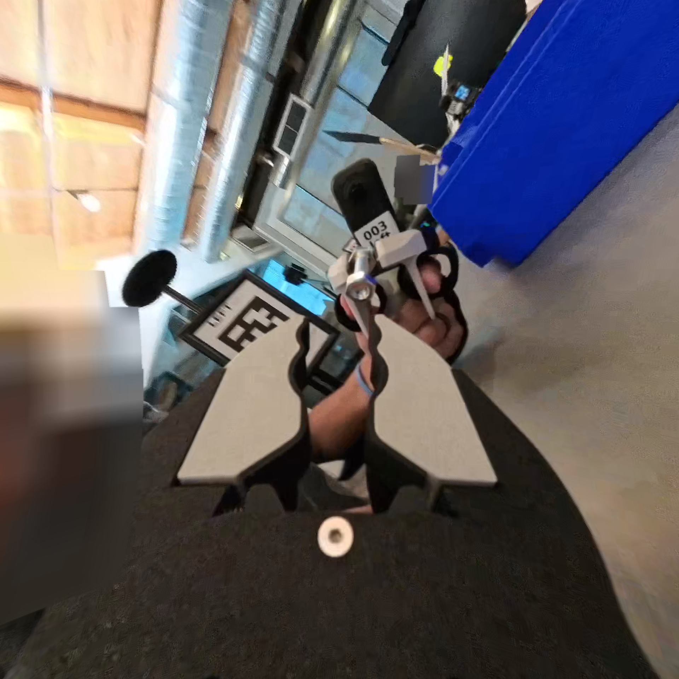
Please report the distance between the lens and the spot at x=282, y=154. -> 406.6 cm
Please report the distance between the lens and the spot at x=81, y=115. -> 212.1 cm
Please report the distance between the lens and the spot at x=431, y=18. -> 280.2 cm
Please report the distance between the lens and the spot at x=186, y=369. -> 421.4 cm
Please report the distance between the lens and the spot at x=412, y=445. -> 6.9 cm
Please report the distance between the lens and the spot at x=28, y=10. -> 173.0 cm
